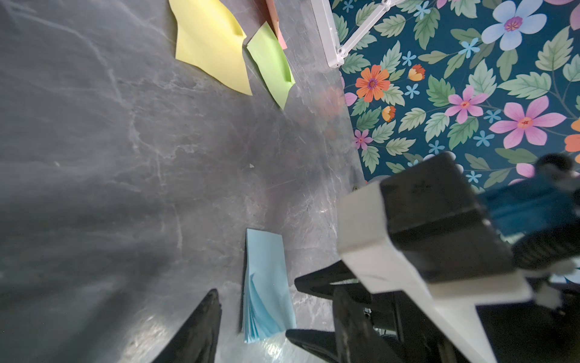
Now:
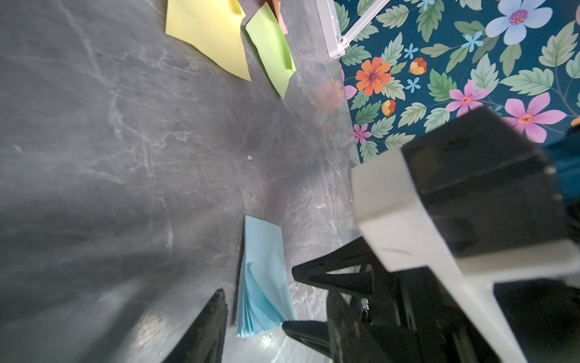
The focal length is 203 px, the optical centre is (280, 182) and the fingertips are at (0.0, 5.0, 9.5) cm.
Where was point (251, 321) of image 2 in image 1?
[256, 328]
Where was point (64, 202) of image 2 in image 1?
[93, 208]
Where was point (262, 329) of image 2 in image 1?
[266, 335]
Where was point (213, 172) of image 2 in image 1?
[218, 180]
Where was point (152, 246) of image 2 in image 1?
[164, 247]
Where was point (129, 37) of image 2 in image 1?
[144, 64]
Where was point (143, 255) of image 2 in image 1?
[157, 255]
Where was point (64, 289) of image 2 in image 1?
[92, 282]
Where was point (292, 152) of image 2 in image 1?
[292, 159]
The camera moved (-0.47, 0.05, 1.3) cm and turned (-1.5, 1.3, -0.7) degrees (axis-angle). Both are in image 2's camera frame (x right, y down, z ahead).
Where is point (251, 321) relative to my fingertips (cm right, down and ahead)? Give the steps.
Match in image 1: (256, 328)
Lens distortion: small, but non-square pixels can throw off triangulation
Depth by eye ~ 14.2 cm
Right of the camera ~ -2.0 cm
Down from the camera ~ 9.1 cm
From the fingertips = (right, down, depth) - fingertips = (-2.0, 9.1, 14.2) - (0.0, 5.0, 9.5) = (-2.0, 4.1, 4.7) cm
If I closed now, would that point be between the fingertips? no
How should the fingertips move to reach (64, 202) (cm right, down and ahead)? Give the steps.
Match in image 1: (93, 208)
Lens distortion: small
Corrected for the turn = (93, 208) rotated by (1.5, -1.3, 0.7) degrees = (85, 201)
Shift in x = 85 - 64 = 21 px
Pixels from centre = 85 - 280 = -195 px
Depth = (focal length * move right - pixels from centre * move ahead) / shift = (203 * (-0.47) - (-195) * 1.3) / 21 = (-95.41 - (-253.5)) / 21 = 158.09 / 21 = 7.5 cm
Right of the camera = (x - centre x) * depth / focal length = (64 - 280) * 7.5 / 203 = -8.0 cm
Down from the camera = (y - centre y) * depth / focal length = (202 - 182) * 7.5 / 203 = 0.7 cm
From the fingertips = (right, down, depth) - fingertips = (-8.0, 0.7, 7.5) - (0.0, 5.0, 9.5) = (-8.0, -4.3, -2.0) cm
If I closed now, would that point be between the fingertips? no
